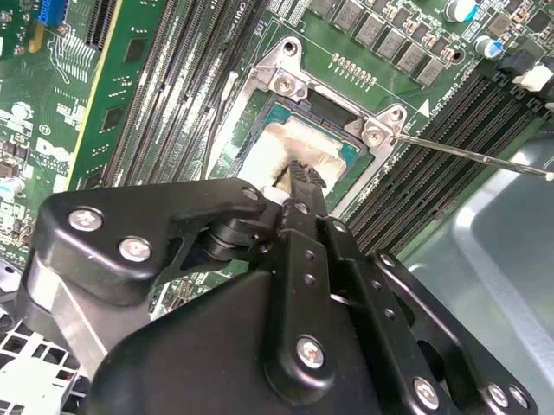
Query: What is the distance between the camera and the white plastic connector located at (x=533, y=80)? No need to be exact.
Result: Estimated at 13 cm.
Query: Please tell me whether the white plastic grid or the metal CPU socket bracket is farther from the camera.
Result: The white plastic grid sits farther back.
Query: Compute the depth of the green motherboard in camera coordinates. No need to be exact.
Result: Approximately 12 cm.
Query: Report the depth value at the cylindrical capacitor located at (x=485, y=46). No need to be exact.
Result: About 13 cm.
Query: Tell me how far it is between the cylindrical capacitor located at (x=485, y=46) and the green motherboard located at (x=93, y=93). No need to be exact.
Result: ~15 cm
